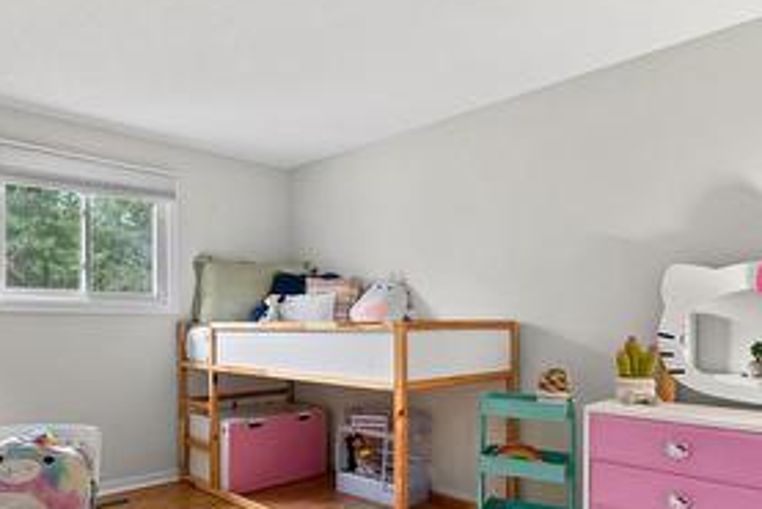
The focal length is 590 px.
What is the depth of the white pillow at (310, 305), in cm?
360.9
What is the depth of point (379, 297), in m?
3.370
